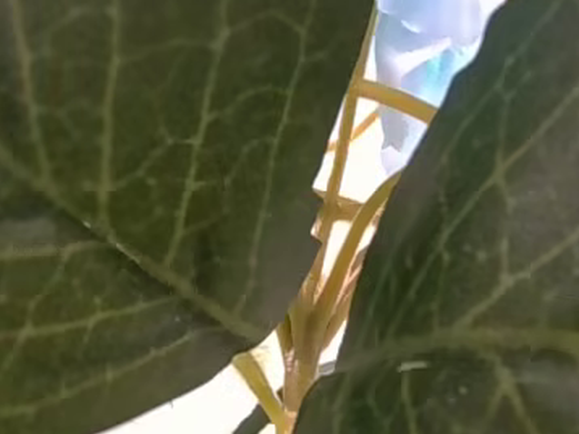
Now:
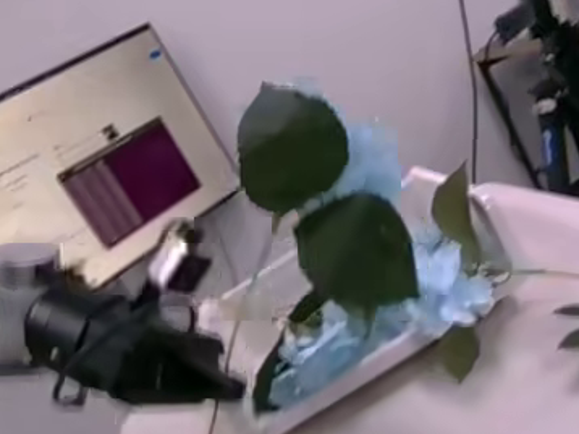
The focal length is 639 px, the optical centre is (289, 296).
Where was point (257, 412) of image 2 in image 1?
out of view
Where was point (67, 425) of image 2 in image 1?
out of view
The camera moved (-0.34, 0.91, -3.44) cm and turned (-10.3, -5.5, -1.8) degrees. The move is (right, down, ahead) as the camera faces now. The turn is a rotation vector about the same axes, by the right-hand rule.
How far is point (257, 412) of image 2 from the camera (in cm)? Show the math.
In image 1: out of view, so can't triangulate
Depth by eye ≈ 70.1 cm
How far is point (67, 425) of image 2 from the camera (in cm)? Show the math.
In image 1: out of view, so can't triangulate
Depth by eye ≈ 259.4 cm
